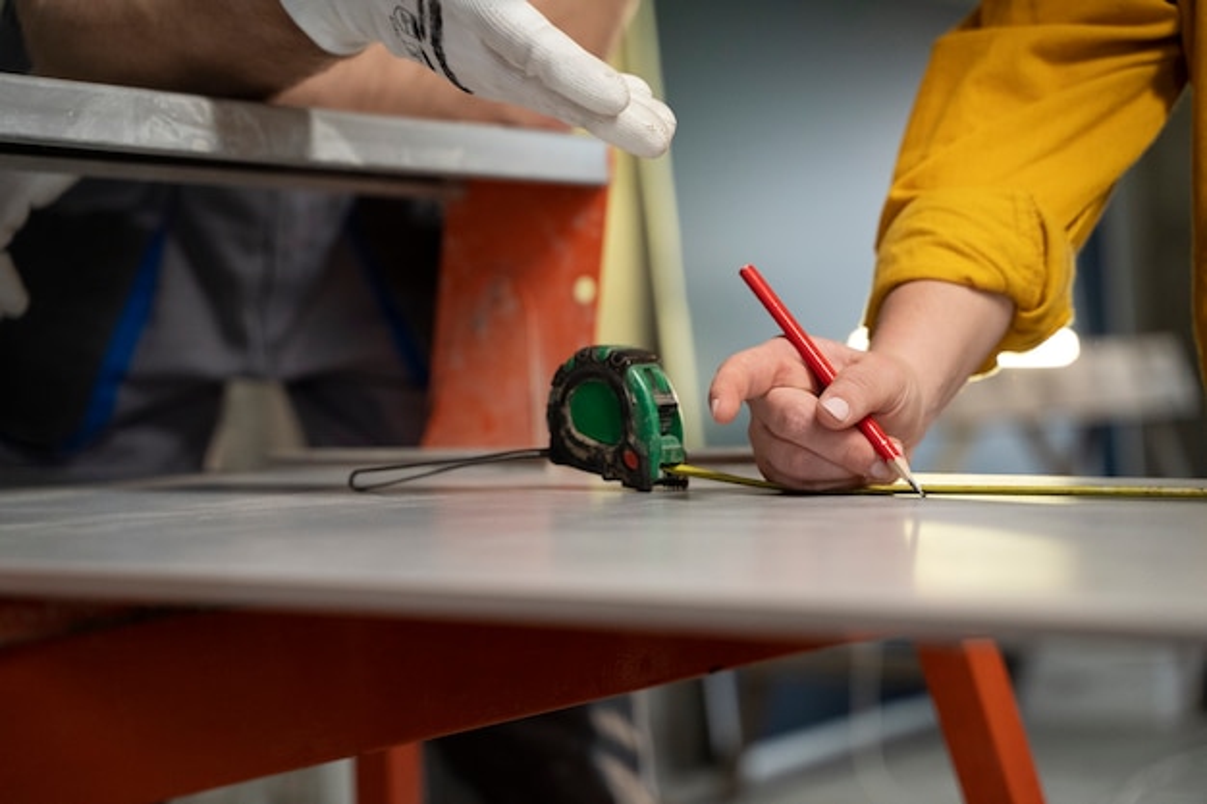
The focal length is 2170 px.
How far does the camera sit from the red pencil located at 824,371?
A: 106.4 cm
B: 211.0 cm
=> A
Which is at less depth: the tape measure or pixel 141,616?
A: the tape measure
B: pixel 141,616
=> B
How far is pixel 1132,12 from me, looking through this camera?
A: 79.5 cm
B: 117.5 cm
C: 53.8 cm
D: 36.4 cm
=> B
what depth is pixel 243,207 at
A: 161.7 cm
B: 94.3 cm
C: 277.3 cm
D: 475.5 cm
=> A
Does pixel 39,363 lie beyond 300 cm of the camera?
A: No
B: Yes
=> A
